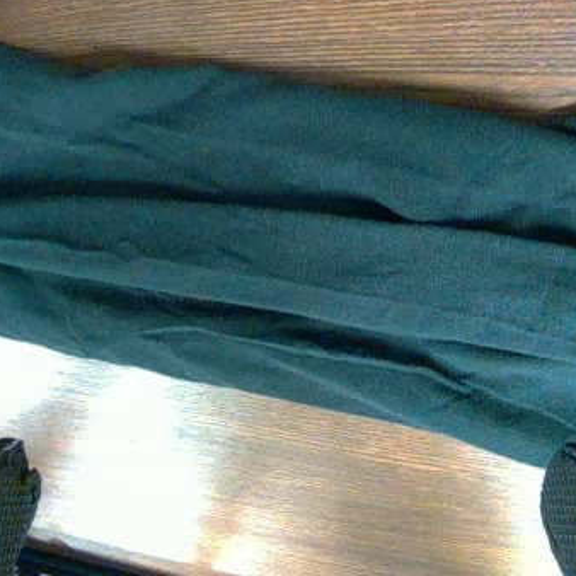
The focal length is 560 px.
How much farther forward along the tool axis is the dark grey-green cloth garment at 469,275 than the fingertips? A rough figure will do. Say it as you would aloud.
six inches

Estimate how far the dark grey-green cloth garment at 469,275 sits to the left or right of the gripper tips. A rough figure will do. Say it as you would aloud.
three inches to the right

